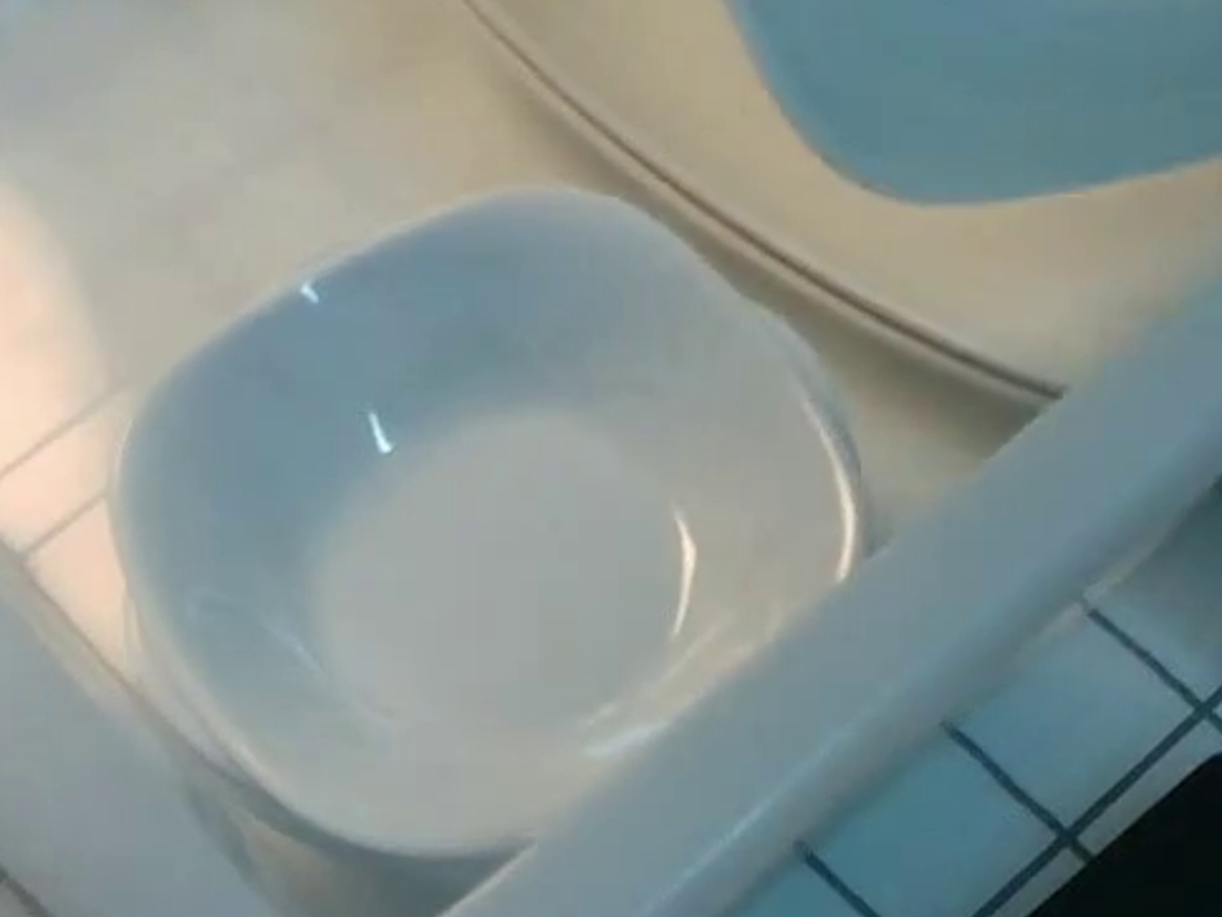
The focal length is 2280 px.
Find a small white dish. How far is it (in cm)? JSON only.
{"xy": [486, 486], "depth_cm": 43.9}
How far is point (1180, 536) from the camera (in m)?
0.476
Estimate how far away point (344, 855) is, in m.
0.393
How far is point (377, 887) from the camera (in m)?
0.404
